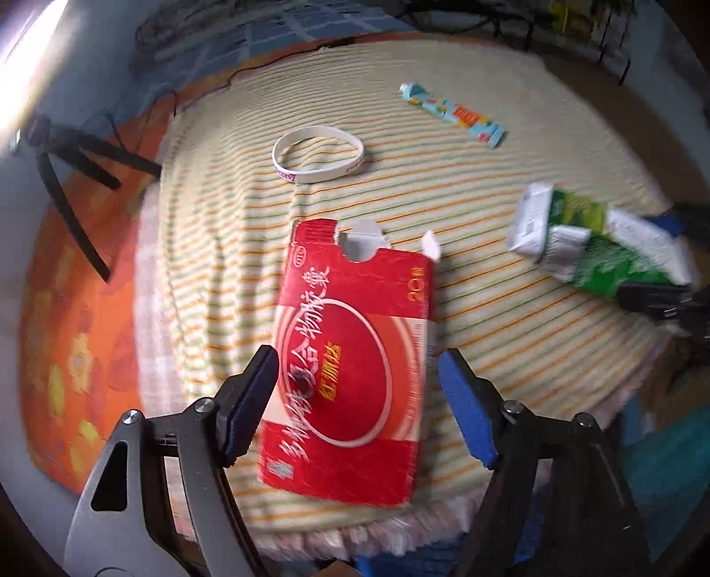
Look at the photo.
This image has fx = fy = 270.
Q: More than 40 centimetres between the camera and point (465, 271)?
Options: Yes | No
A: No
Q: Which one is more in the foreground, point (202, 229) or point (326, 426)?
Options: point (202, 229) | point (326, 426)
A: point (326, 426)
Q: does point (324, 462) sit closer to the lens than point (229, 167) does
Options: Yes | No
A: Yes
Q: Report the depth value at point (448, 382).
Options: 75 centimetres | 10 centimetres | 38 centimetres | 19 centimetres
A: 10 centimetres
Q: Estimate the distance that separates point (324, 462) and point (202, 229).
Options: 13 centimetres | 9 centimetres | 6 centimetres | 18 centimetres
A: 18 centimetres
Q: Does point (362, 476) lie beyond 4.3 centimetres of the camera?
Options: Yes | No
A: Yes
